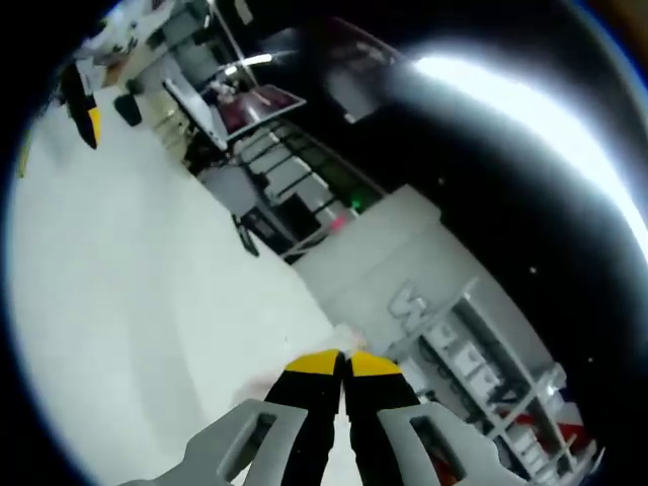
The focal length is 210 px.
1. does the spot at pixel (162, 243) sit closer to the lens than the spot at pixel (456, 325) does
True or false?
true
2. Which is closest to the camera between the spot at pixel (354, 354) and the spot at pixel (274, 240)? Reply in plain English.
The spot at pixel (354, 354) is nearer the lens.
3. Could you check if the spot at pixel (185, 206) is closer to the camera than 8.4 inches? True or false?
false
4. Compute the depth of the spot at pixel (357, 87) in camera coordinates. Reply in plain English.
It's about 18.4 inches away.
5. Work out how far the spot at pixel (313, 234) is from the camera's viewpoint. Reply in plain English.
114.0 inches, roughly.
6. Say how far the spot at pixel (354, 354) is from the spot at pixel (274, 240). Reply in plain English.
I'd say 103.5 inches.
